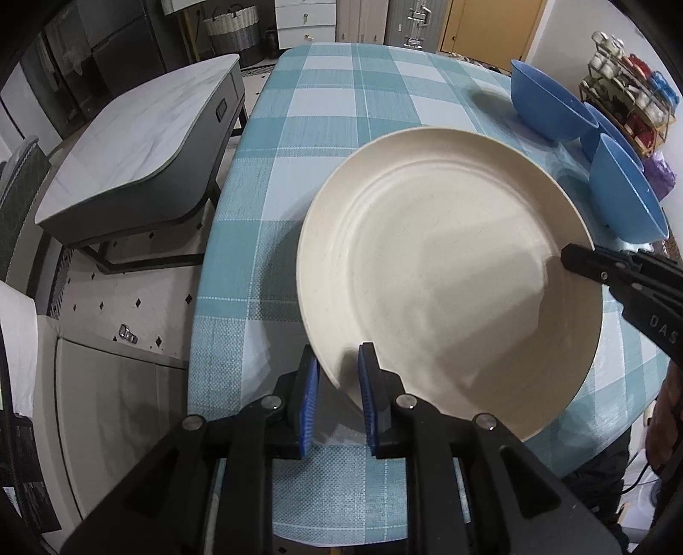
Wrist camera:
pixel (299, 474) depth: 0.12 m
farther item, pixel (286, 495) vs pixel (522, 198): Pixel (522, 198)
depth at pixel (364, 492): 0.12 m
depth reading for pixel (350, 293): 0.14 m
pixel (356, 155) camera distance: 0.14 m
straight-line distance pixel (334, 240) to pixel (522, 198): 0.14 m
